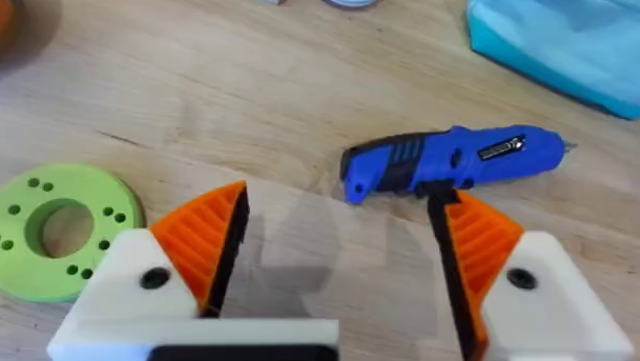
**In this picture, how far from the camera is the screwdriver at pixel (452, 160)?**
approximately 0.294 meters

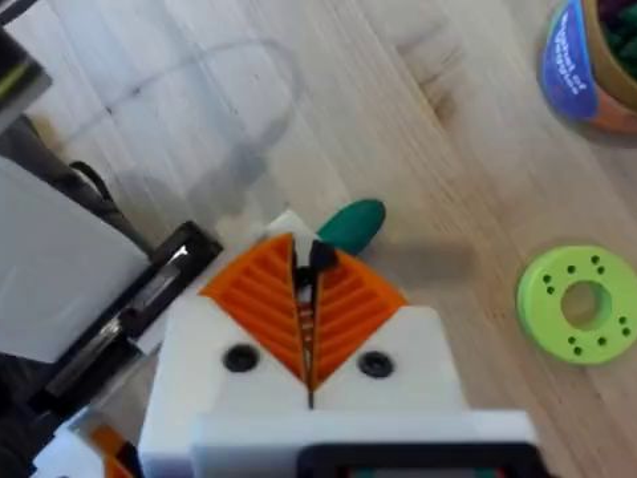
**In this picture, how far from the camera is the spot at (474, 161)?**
approximately 0.389 meters

